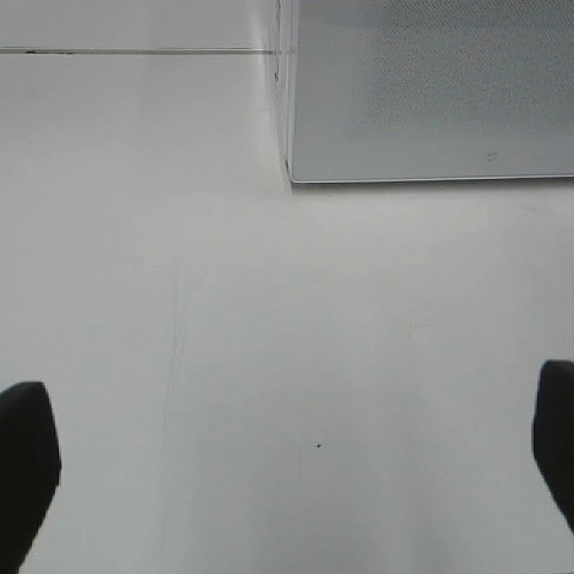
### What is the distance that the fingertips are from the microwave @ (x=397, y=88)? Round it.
The gap is 38 centimeters.

